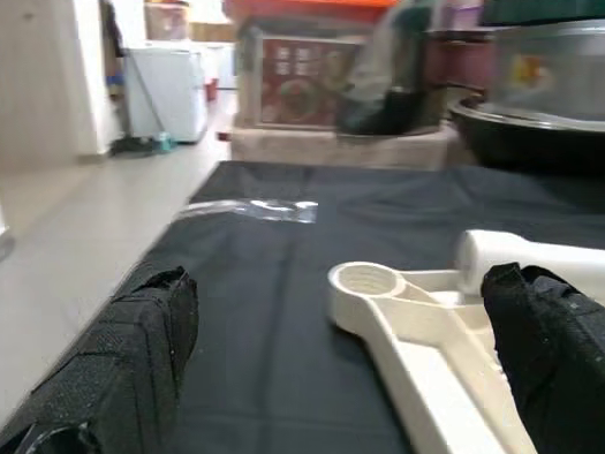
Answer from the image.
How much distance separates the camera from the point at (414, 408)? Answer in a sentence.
The point at (414, 408) sits about 243 mm away.
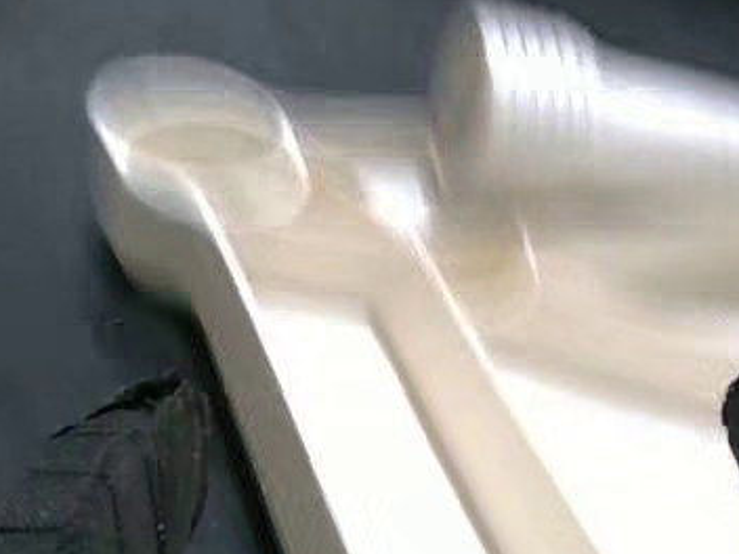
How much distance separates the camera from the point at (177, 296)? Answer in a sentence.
The point at (177, 296) sits about 242 mm away.
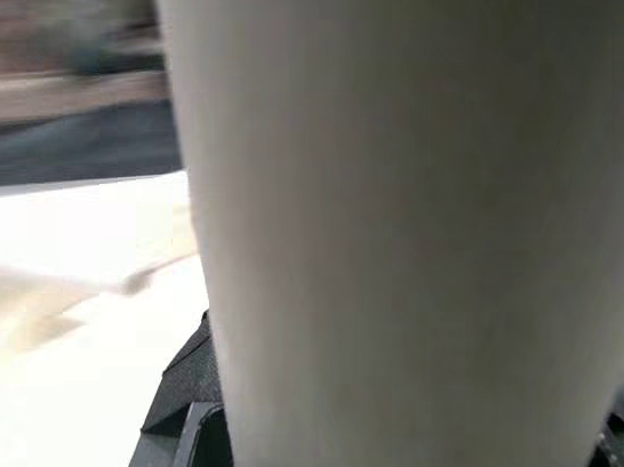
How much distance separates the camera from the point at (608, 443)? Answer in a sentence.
The point at (608, 443) sits about 62 mm away.
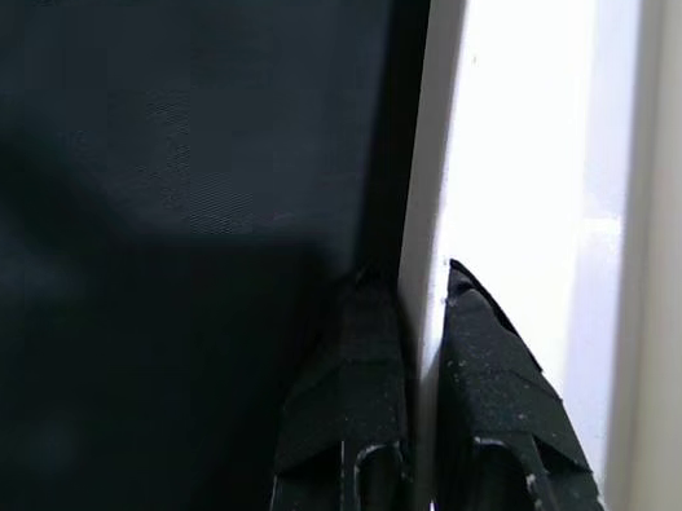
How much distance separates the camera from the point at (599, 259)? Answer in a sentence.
The point at (599, 259) sits about 158 mm away.
